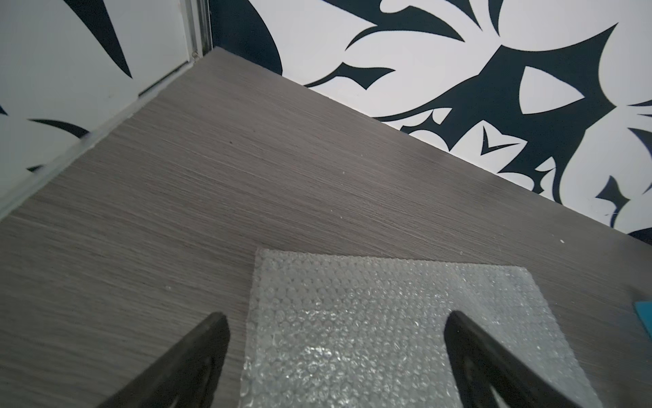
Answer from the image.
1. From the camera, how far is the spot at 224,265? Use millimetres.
224 mm
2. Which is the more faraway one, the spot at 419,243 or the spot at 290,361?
the spot at 419,243
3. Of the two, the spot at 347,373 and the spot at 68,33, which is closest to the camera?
the spot at 347,373
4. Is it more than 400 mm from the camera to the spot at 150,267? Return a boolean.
false
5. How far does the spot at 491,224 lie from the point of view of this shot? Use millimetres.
397 mm
